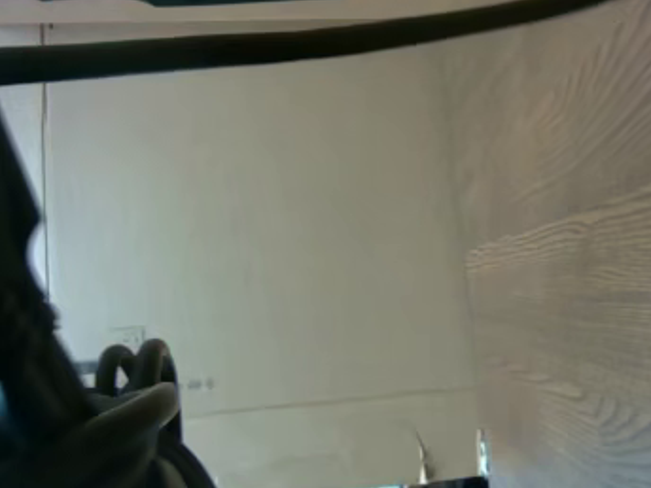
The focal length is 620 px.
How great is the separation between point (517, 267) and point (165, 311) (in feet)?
1.887

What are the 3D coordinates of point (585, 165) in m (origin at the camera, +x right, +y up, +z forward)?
(0.220, 0.067, 0.498)

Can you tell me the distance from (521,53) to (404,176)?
0.411 metres

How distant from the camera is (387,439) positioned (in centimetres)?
99.8

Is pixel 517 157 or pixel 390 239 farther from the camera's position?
pixel 390 239

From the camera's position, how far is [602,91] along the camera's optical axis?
1.500ft

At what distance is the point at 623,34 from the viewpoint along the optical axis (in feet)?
1.379

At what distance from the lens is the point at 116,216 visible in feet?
3.400

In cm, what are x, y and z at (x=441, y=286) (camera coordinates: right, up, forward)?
(19.6, -7.1, 101.1)

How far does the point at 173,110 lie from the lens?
1050 millimetres

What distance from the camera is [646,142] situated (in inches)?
15.73

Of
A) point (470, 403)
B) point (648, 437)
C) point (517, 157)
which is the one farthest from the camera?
point (470, 403)

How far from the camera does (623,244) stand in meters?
0.441

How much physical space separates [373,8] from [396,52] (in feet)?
0.322

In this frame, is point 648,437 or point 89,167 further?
point 89,167

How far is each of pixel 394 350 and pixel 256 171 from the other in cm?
37.2

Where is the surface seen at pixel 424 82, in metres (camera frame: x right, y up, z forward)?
(0.172, 0.276, 1.046)

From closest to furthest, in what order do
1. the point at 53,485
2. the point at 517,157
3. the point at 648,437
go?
the point at 53,485 → the point at 648,437 → the point at 517,157

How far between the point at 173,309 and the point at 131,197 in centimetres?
19.1

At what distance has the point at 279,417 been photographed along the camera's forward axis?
3.294 feet

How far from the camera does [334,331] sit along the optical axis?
1012 millimetres

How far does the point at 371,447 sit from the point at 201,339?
32.7cm
